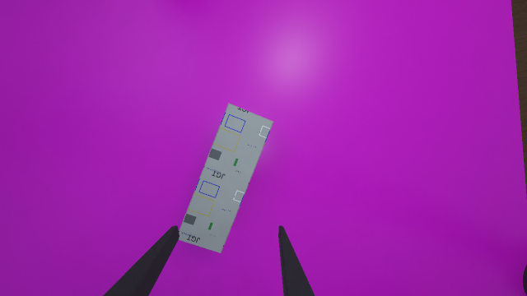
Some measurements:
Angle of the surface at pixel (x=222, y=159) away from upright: 90°
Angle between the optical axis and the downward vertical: 7°
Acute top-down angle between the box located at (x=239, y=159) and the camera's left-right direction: 68°
